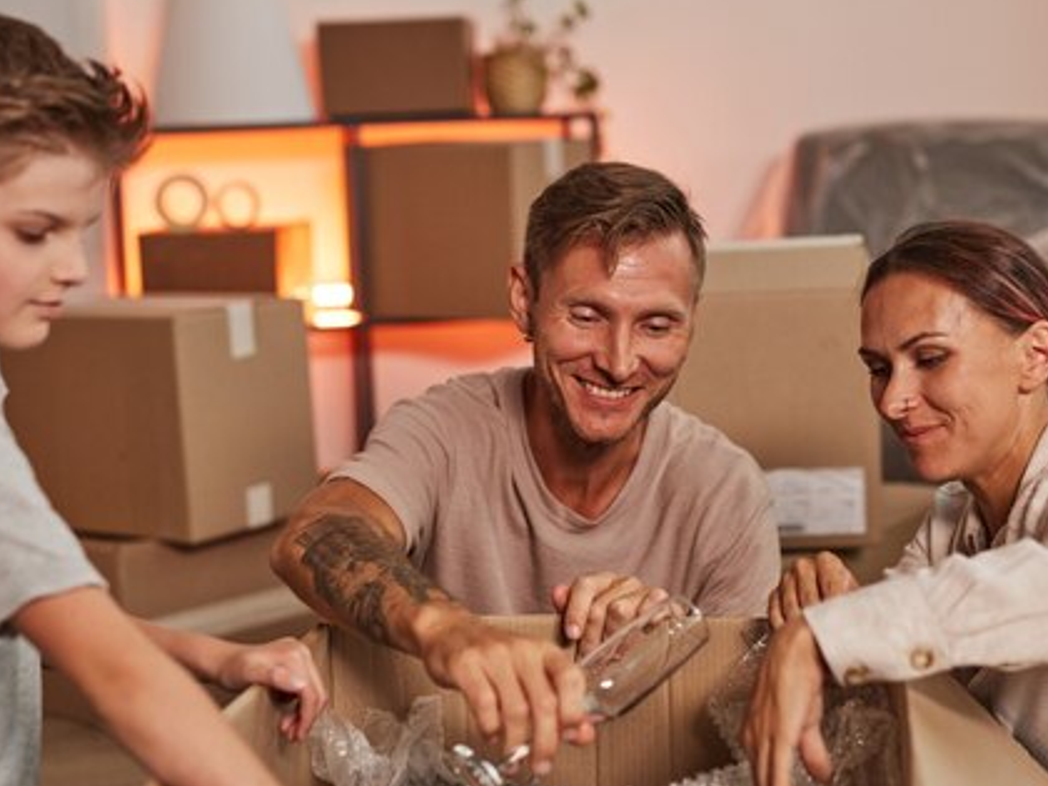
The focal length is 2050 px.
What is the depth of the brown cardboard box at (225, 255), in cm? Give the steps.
Edges: (139, 268), (311, 259)
Physical span ≈ 40.0 cm
Span in pixels = sqrt((311 - 139)^2 + (268 - 259)^2) = 172 px
Distance from the camera = focal length * physical span / span in pixels = 2050 * 40.0 / 172 = 476.7 cm
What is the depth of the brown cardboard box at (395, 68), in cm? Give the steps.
Edges: (318, 71), (474, 63)
Physical span ≈ 37.6 cm
Span in pixels = sqrt((474 - 318)^2 + (71 - 63)^2) = 156 px
Distance from the camera = focal length * physical span / span in pixels = 2050 * 37.6 / 156 = 494.1 cm
